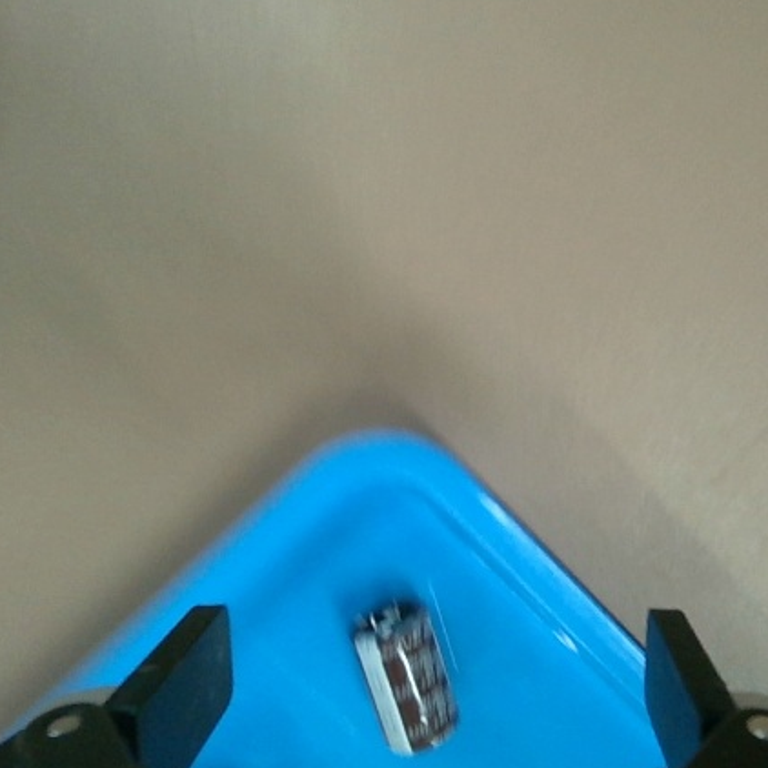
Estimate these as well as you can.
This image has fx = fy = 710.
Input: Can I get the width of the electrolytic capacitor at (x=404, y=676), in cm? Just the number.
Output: 2.9
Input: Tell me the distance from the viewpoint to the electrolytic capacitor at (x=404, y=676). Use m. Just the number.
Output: 0.258
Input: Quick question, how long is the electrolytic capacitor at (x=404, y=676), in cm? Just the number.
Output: 5.5
